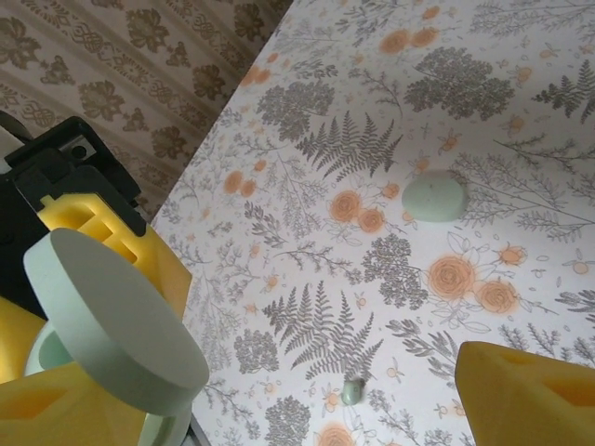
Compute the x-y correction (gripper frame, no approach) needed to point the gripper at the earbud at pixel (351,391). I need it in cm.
4.9 cm to the right, 21.7 cm down

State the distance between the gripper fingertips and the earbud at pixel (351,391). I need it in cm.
28.1 cm

